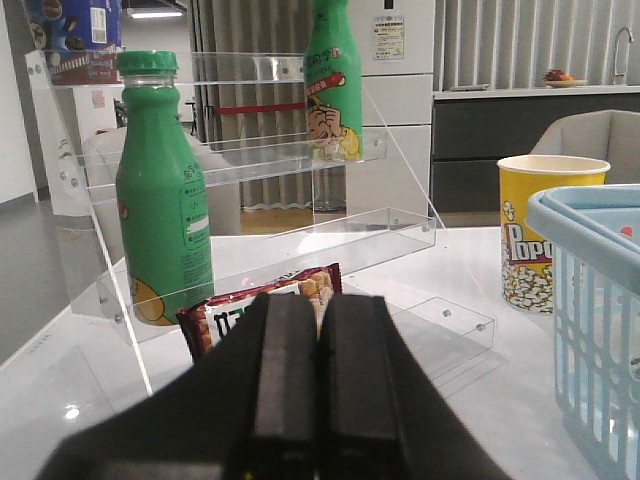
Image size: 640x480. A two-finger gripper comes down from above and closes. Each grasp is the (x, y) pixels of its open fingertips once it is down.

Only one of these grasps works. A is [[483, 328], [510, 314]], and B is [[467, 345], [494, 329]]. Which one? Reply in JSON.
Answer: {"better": "B", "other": "misses"}

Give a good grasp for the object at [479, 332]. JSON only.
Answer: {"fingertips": [[460, 341], [508, 336]]}

